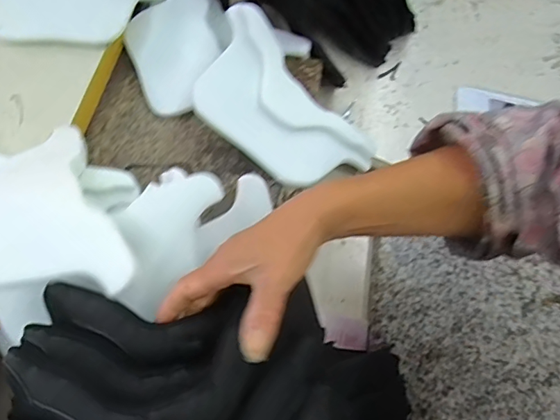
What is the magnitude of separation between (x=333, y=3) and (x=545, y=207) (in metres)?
0.405

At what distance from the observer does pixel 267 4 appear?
0.703 m

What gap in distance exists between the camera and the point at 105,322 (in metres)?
0.340

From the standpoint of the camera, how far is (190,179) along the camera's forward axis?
411 mm

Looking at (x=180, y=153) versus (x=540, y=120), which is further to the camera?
(x=180, y=153)

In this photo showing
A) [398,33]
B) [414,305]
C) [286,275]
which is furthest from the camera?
[398,33]

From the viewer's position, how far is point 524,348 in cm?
51.5

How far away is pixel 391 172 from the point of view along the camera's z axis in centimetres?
33.0

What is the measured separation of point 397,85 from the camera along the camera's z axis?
68.1 centimetres

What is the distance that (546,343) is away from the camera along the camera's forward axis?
1.707 ft

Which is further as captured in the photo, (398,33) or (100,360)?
(398,33)

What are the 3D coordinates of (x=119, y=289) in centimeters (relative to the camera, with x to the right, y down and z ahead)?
(-12.4, 6.1, 35.3)

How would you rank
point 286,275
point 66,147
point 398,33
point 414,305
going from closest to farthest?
1. point 286,275
2. point 66,147
3. point 414,305
4. point 398,33

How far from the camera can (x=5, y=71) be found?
1.757 ft

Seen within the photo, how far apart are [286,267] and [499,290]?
0.332 meters

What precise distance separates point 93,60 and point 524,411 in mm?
609

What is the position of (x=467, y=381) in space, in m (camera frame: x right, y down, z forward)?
(0.186, 0.171, 0.493)

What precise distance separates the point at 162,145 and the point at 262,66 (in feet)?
0.500

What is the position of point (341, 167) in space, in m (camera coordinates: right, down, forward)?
(0.073, -0.052, 0.565)

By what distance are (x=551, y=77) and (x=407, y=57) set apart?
0.710 feet

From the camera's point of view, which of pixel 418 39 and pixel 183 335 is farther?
pixel 418 39

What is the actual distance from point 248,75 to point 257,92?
0.071 ft

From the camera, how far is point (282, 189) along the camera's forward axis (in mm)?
526
